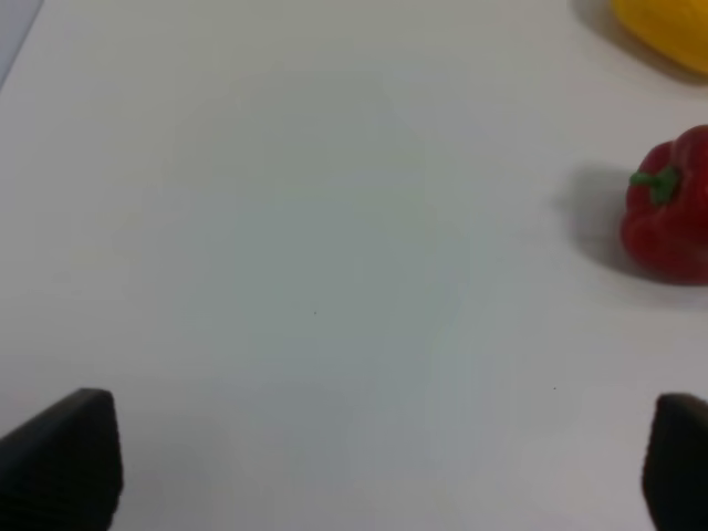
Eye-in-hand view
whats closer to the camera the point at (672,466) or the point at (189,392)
point at (672,466)
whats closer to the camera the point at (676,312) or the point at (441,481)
point at (441,481)
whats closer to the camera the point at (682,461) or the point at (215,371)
point at (682,461)
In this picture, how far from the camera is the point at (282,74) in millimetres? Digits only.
412
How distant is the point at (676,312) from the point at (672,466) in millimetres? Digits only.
287
